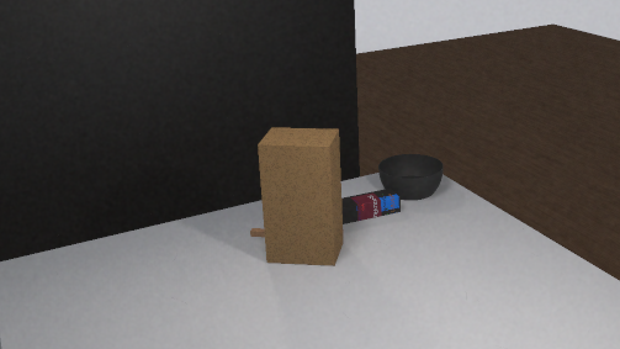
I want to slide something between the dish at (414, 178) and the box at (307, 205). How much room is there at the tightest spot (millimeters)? 164 mm
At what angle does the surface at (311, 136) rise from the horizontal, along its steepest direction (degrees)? 0 deg
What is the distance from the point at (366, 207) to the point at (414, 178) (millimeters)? 170 mm
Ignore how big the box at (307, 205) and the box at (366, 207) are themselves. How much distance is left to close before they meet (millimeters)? 52 mm
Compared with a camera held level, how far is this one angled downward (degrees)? 23 deg
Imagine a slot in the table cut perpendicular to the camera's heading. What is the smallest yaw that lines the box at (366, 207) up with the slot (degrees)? 19 deg
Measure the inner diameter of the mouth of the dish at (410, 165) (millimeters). 112 mm
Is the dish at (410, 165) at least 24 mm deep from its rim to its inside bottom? yes
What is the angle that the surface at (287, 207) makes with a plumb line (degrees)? 0 deg
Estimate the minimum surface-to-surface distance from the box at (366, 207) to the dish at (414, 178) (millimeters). 8 mm
